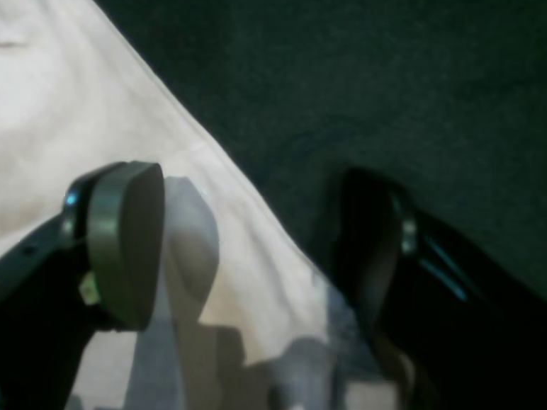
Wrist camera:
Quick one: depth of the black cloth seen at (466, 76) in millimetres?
118 mm.
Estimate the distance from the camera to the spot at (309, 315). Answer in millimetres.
116 mm.
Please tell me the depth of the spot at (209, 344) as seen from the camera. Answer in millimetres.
121 mm.
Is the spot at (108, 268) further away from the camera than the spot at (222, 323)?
No.
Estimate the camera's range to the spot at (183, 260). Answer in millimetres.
124 mm.
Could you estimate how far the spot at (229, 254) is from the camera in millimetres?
122 mm.
